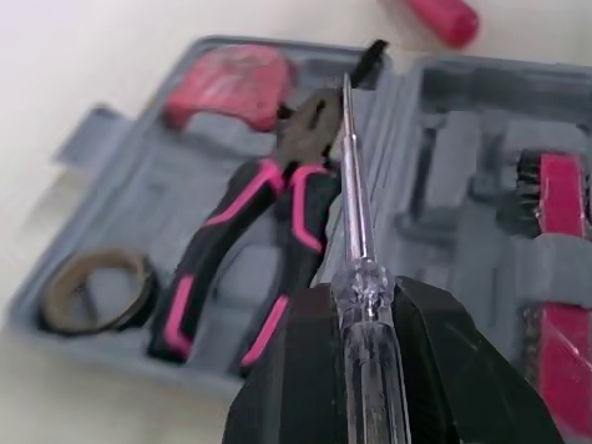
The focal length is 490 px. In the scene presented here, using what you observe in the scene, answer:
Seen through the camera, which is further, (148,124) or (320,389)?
(148,124)

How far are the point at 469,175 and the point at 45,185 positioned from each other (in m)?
0.207

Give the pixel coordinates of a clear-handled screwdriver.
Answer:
(362, 323)

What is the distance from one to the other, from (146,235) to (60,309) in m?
0.046

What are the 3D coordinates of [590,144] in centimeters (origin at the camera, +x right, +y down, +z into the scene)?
(13.6, -3.6, 22.0)

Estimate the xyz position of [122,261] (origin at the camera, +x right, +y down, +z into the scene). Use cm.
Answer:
(-7.1, 1.6, 20.3)

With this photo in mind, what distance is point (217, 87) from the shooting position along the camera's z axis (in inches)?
10.41

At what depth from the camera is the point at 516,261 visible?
0.183 metres

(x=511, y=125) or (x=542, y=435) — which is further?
(x=511, y=125)

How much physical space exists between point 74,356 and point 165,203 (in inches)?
2.99

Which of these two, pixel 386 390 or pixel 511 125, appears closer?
pixel 386 390

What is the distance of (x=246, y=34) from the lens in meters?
0.319

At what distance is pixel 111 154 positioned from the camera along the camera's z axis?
24.0 centimetres

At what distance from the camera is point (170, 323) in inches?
7.03

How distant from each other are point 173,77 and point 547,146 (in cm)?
19.6

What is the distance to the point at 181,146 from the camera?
9.77 inches

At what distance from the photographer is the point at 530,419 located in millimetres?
58

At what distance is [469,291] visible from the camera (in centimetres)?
18.4
